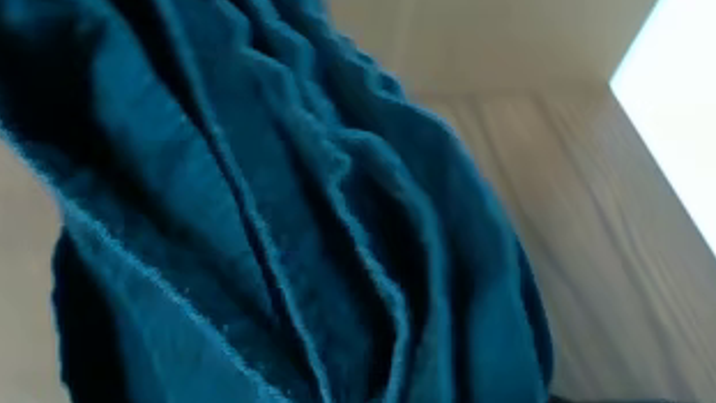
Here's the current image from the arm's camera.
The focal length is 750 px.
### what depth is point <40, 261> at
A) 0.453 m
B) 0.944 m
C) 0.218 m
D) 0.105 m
A

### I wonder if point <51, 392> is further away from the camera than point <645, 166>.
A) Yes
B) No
B

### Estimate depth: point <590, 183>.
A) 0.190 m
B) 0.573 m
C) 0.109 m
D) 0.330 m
B

